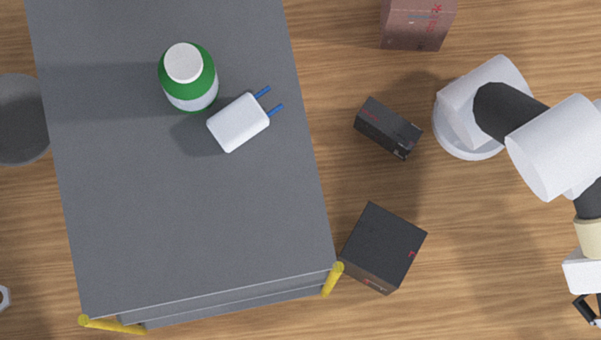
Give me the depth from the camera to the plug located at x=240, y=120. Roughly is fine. 4 feet.
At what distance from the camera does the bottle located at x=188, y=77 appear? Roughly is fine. 4 feet.
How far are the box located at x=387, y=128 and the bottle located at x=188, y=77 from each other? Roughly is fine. 2 feet.
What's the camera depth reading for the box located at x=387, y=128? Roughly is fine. 5 feet.
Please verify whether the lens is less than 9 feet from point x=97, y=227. Yes.
